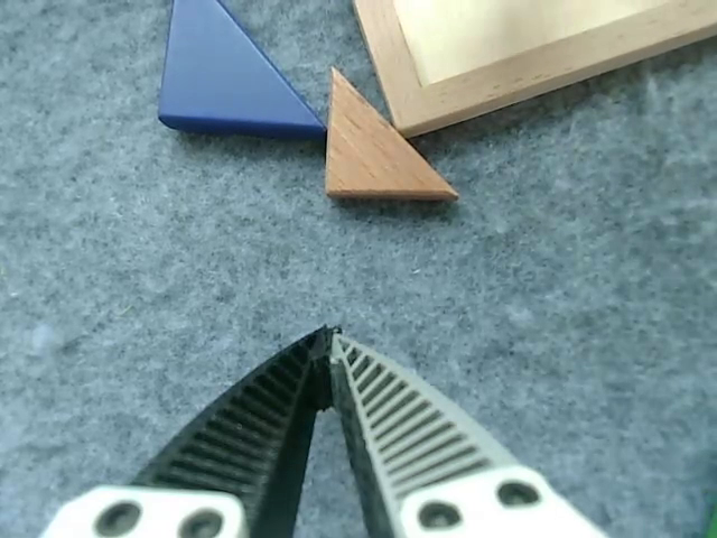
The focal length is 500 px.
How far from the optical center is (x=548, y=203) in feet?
0.43

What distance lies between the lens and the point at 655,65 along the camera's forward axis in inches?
5.19

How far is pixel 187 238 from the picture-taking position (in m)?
0.14

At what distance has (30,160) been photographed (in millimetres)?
153

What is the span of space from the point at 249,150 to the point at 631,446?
0.415ft

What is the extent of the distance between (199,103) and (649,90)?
0.388ft

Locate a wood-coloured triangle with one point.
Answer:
[369,151]

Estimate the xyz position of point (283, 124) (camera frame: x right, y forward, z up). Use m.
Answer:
(-0.020, 0.134, 0.038)

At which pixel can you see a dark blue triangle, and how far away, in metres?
(230, 79), 0.137 metres

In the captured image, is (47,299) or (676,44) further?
(47,299)

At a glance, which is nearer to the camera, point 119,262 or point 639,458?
point 639,458

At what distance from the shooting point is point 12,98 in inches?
6.11

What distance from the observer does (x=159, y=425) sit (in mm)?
141

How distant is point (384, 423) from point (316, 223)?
2.54 inches

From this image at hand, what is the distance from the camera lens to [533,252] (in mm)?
131

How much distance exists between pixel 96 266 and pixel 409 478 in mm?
113

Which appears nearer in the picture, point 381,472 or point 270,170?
point 381,472

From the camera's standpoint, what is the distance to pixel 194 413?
0.459ft

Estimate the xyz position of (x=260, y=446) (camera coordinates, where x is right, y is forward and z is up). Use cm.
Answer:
(-1.7, 8.9, -3.1)
